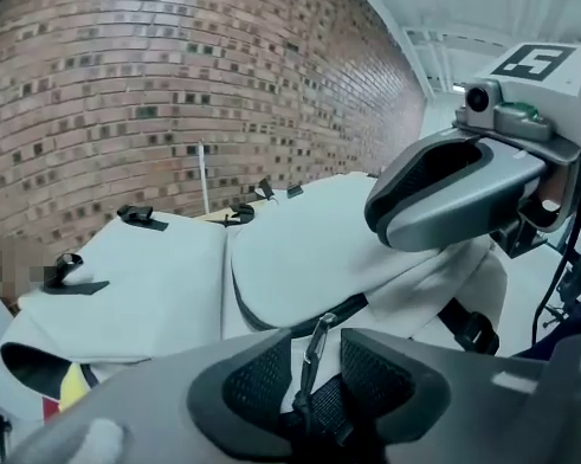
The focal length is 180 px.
foreground pick, the point at (336, 116) vs the point at (207, 147) ... point at (207, 147)
distance between the point at (198, 172) and the point at (385, 141) (metres) ... 2.267
line length the point at (312, 165) to the point at (336, 116) (metres) ... 0.461
